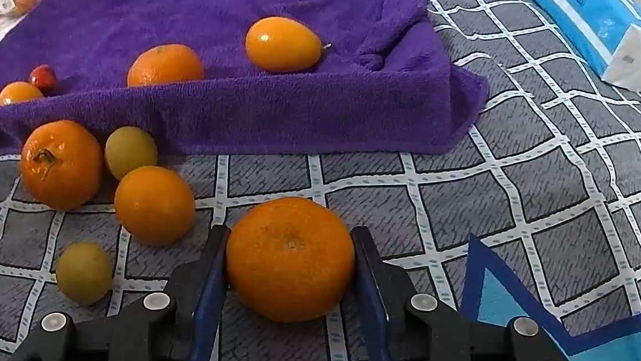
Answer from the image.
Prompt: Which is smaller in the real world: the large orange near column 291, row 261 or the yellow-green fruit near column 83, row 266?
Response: the yellow-green fruit

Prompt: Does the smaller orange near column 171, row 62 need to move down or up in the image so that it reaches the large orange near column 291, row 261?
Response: down

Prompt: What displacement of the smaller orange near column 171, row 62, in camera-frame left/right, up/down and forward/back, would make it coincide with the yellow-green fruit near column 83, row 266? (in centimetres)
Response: left: 1.9 cm, down: 8.7 cm and back: 5.5 cm

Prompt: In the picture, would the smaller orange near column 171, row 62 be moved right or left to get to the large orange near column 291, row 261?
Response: right

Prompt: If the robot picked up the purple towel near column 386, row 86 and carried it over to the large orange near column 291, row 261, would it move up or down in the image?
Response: down

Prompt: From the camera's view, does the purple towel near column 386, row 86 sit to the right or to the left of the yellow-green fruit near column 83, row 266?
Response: right

